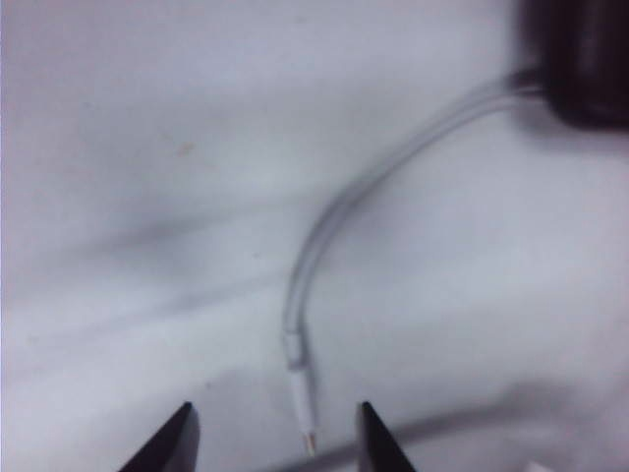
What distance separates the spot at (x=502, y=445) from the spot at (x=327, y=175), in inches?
roughly 4.8 in
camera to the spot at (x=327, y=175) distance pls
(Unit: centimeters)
roughly 12.6 cm
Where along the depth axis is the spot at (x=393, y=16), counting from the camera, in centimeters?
roughly 12.3 cm
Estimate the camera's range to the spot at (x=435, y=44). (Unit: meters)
roughly 0.128 m
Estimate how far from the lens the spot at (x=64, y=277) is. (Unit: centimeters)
roughly 11.2 cm
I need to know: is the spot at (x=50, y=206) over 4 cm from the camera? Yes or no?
yes
